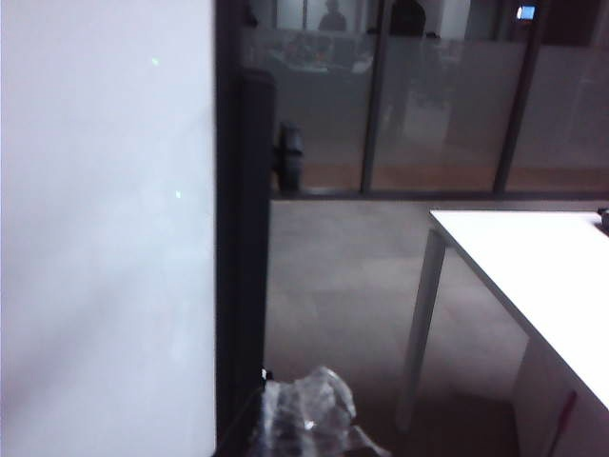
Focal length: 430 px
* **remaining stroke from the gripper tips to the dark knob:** 18.9 cm
